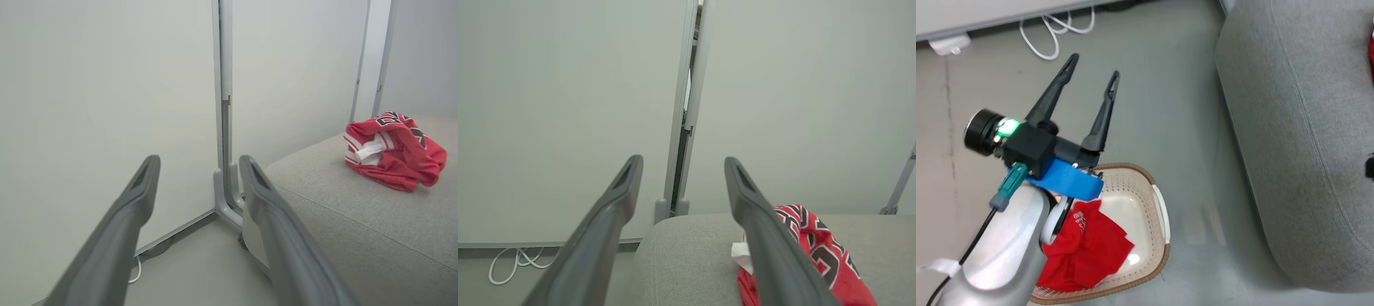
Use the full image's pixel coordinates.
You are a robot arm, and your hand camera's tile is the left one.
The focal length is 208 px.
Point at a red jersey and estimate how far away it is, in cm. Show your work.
Location: (395, 151)
Edge pixels: (379, 182), (409, 117)
Span in the image = √((409 − 379)² + (182 − 117)²) = 72 px
Actual span ≈ 14.2 cm
Distance = focal length × actual span / span in the image = 208 × 14.2 / 72 = 41.0 cm
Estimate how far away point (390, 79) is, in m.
1.140
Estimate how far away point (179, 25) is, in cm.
56.4
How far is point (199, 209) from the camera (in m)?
0.784
